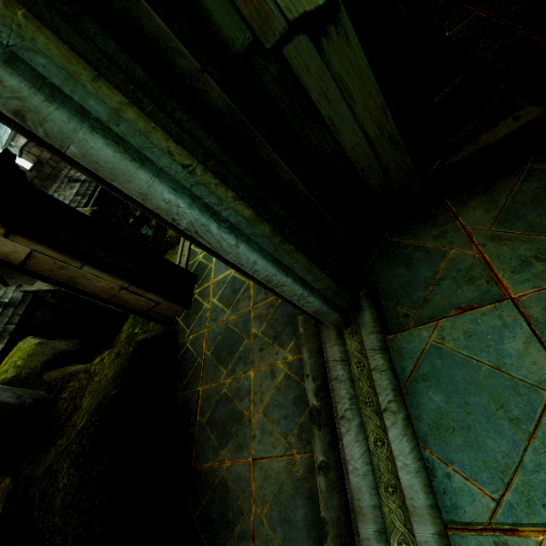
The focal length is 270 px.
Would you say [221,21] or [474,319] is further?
[474,319]

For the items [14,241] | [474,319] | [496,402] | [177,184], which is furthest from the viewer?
[14,241]

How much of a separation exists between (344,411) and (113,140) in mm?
2126

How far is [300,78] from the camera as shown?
1.56 metres

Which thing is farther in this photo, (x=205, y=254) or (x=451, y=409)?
(x=205, y=254)

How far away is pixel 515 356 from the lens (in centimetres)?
158

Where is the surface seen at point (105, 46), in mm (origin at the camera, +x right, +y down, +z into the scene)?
(-598, -808, 974)

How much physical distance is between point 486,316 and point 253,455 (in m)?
2.62

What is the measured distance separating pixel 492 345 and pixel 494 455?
59 centimetres

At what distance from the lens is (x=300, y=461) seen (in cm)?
263

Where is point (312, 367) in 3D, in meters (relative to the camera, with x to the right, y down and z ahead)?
(0.38, 0.90, 2.61)

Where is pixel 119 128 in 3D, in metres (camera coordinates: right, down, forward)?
(-0.60, -0.56, 1.06)

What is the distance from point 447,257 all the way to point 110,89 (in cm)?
232

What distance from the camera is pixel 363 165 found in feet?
6.63

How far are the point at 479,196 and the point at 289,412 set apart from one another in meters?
2.67

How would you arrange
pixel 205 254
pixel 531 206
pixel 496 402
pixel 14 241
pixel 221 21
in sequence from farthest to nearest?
pixel 205 254 → pixel 14 241 → pixel 531 206 → pixel 496 402 → pixel 221 21

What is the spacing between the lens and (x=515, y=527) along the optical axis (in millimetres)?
1327

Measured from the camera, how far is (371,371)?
2014 millimetres

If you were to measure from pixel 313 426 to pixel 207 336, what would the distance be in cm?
257

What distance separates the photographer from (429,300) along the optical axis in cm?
208

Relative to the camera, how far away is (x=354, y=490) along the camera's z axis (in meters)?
1.75

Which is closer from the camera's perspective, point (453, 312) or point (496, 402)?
point (496, 402)

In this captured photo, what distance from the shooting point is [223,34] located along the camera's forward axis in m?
1.39
